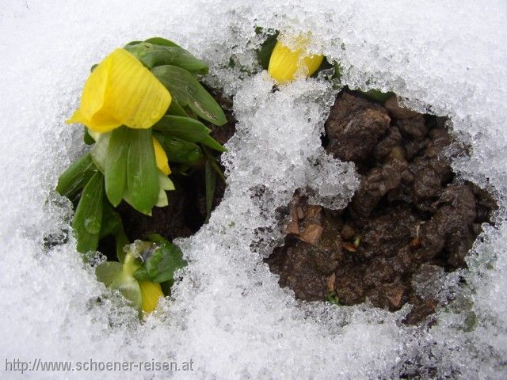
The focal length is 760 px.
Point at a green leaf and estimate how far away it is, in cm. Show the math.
Pixel: (142, 172)
Endpoints: (140, 129), (143, 213)
Size in the image = sqrt((143 - 140)^2 + (213 - 129)^2) = 84 px
Real size ≈ 1.9 cm
Depth = focal length * real size / size in the image = 760 * 1.9 / 84 = 17.2 cm
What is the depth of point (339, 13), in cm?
18.8
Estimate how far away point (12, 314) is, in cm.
17.0
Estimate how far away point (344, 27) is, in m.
0.19
